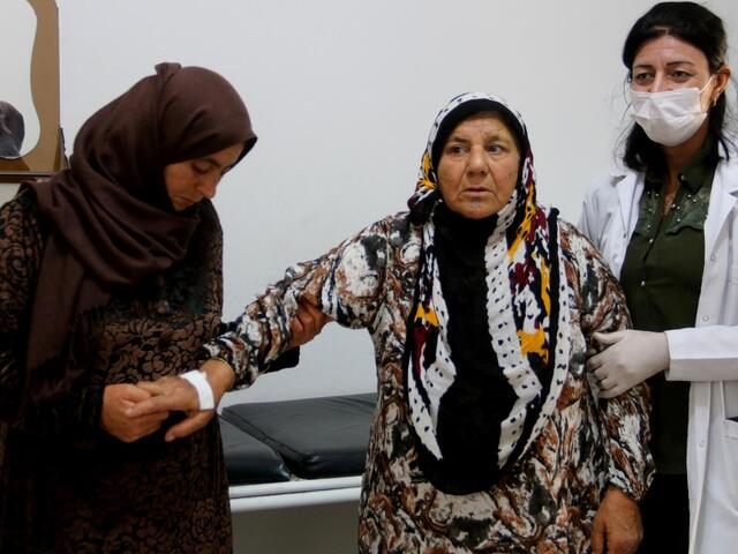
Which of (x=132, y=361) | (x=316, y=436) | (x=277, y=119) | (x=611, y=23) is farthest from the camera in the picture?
(x=611, y=23)

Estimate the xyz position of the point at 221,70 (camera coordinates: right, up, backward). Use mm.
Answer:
(-468, 655, -2697)

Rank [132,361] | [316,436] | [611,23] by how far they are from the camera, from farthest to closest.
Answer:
[611,23]
[316,436]
[132,361]

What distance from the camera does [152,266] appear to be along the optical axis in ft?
4.69

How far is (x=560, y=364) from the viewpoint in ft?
5.05

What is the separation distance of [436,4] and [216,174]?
175 cm

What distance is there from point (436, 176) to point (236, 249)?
1283mm

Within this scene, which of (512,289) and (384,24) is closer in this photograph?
(512,289)

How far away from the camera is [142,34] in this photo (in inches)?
102

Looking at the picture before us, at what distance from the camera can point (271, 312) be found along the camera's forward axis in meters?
1.59

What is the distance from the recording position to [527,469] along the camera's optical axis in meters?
1.52

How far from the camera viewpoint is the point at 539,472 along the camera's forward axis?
152 centimetres

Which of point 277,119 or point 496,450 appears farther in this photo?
point 277,119

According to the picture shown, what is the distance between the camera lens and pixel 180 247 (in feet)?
4.92

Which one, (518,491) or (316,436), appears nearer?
(518,491)

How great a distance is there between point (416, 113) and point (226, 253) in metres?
0.84

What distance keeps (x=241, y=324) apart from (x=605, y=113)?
2233mm

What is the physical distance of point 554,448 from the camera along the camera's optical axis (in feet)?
5.04

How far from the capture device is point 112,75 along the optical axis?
8.44 ft

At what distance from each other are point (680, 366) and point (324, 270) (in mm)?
766

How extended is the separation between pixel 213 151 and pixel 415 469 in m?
0.67

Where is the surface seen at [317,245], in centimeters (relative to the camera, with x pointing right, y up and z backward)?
(-17, 11, -288)

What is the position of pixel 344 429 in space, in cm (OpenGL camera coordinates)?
(-7, -43, -240)
